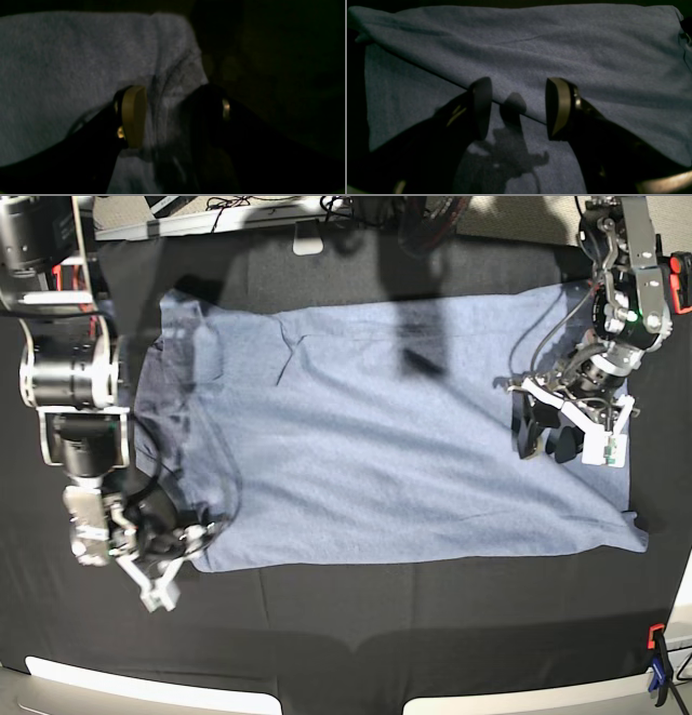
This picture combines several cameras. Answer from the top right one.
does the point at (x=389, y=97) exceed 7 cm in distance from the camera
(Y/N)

Y.

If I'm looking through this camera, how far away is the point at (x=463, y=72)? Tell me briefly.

18.0 cm or so.

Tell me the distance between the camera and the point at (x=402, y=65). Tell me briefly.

Looks like 17.9 cm.

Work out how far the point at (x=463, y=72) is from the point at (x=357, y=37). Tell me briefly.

Just about 14.0 cm.

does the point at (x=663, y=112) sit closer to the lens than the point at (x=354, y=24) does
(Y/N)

N.

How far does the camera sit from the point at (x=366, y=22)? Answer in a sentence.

That's 17.5 cm.

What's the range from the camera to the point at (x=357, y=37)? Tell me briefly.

17.6 cm from the camera.

